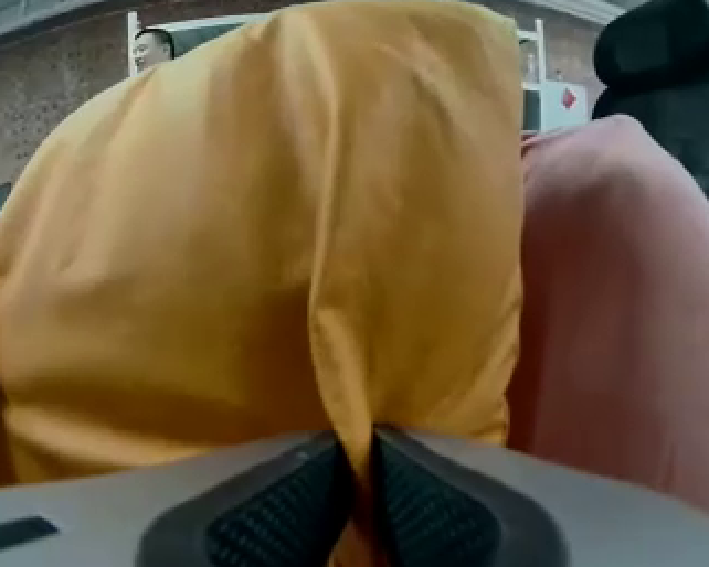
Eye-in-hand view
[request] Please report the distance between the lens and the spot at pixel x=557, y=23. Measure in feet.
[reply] 8.7 ft.
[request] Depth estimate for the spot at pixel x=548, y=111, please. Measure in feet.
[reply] 7.5 ft.
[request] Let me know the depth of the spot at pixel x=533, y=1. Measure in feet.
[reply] 7.9 ft.
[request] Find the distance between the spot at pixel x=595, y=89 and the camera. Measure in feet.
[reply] 9.7 ft.
